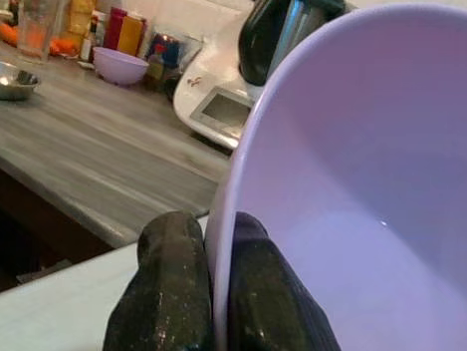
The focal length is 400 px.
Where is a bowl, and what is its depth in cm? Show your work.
Position in the image: (121, 69)
Edge pixels: (93, 59), (142, 76)
Size in pixels = √((142 − 93)² + (76 − 59)²) = 52 px
Actual size ≈ 12.3 cm
Depth = focal length × actual size ÷ size in pixels = 400 × 12.3 ÷ 52 = 94.6 cm
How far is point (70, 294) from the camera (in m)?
0.279
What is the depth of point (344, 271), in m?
0.132
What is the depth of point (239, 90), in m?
0.762
